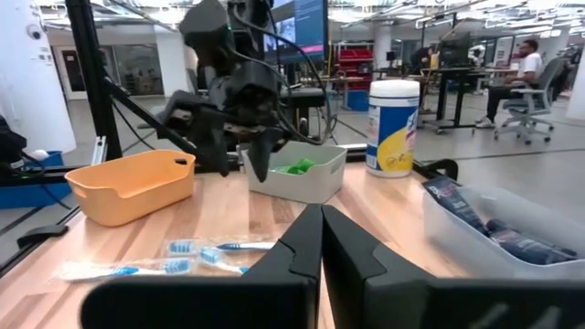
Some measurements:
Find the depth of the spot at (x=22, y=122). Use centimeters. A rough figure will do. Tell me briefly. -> The distance between the lens and the spot at (x=22, y=122) is 360 cm.
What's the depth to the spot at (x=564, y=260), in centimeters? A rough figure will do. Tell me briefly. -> The depth of the spot at (x=564, y=260) is 30 cm.
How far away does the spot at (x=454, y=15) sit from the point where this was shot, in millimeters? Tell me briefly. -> The depth of the spot at (x=454, y=15) is 4604 mm.
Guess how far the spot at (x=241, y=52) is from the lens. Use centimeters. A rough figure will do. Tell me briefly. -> The spot at (x=241, y=52) has a depth from the camera of 43 cm.
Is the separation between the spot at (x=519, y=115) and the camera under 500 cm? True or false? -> true
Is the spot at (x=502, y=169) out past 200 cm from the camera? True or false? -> true
